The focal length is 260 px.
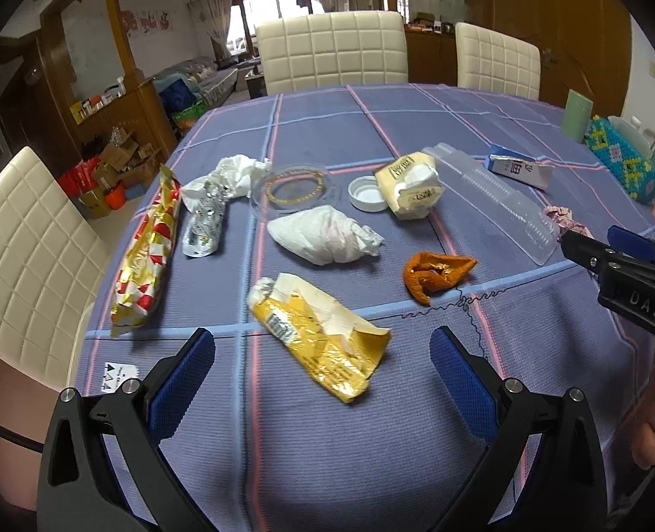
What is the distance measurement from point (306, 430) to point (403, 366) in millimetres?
66

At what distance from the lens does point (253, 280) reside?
188mm

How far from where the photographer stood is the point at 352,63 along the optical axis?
546mm

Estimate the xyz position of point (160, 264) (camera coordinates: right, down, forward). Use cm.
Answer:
(-13.6, 0.0, 18.5)

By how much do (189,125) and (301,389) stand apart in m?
2.705

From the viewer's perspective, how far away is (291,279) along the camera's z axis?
0.556ft

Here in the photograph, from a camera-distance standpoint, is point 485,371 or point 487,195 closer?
point 485,371

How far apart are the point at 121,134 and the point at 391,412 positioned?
2434 millimetres

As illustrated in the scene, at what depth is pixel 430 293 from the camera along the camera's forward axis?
167mm

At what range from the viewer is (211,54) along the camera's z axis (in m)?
3.790

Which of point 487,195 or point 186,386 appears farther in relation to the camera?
point 487,195

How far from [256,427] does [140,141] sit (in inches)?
95.95

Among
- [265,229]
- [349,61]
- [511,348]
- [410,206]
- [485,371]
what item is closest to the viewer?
[485,371]

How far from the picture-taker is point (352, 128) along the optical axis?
0.332 m

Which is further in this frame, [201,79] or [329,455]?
[201,79]

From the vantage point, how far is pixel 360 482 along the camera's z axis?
102mm

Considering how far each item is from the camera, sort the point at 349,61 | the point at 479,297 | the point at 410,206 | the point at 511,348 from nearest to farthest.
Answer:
1. the point at 511,348
2. the point at 479,297
3. the point at 410,206
4. the point at 349,61

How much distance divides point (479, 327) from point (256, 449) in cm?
15.3

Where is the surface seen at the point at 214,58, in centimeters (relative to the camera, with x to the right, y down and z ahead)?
(-237.4, -438.5, 387.8)

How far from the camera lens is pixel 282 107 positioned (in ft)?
1.383

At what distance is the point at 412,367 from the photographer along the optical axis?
0.457 feet

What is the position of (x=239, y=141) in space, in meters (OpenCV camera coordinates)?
(-0.130, -0.183, 0.343)

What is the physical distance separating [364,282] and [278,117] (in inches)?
13.72
